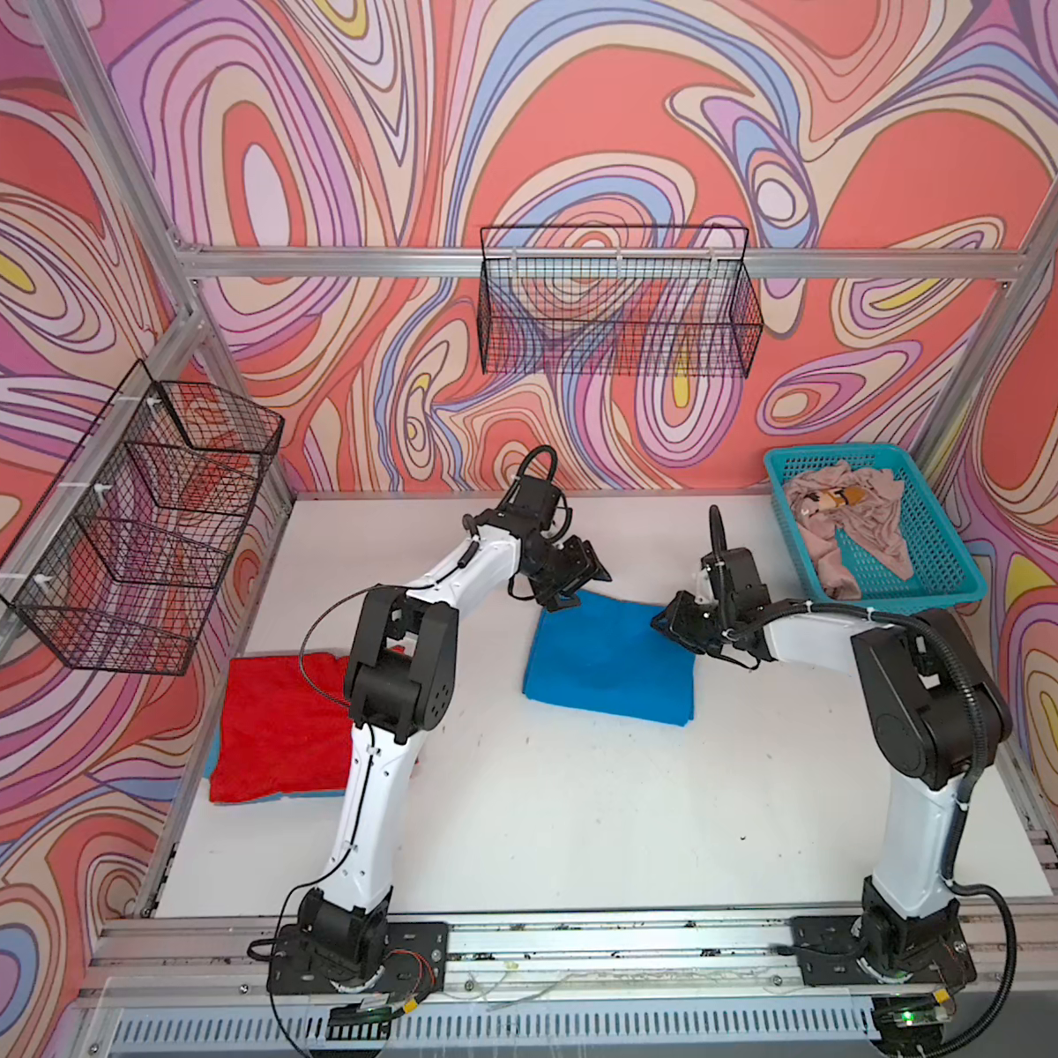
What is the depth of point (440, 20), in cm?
74.5
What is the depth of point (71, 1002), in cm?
71.4
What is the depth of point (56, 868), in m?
0.70
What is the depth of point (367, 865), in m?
0.64
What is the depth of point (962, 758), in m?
0.54
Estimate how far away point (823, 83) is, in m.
0.80
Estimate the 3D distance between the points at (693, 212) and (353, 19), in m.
0.47
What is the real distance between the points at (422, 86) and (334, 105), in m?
0.11
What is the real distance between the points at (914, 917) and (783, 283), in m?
0.85
